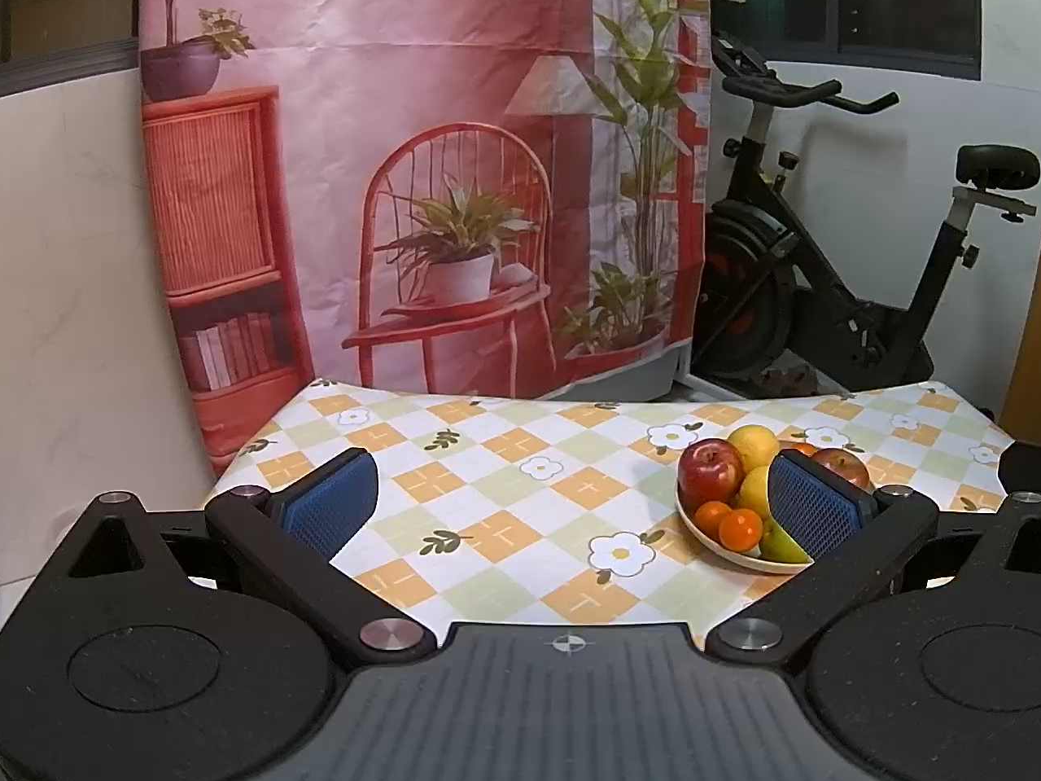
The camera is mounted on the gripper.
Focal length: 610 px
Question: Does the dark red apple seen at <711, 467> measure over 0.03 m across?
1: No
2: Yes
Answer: 2

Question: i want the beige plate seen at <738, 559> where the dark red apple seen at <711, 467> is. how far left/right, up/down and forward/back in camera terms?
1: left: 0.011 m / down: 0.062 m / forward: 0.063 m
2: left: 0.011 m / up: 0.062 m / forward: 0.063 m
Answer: 2

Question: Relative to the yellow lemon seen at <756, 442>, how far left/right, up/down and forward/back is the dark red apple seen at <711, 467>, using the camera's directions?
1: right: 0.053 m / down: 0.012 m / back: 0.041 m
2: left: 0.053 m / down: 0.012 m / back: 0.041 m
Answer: 2

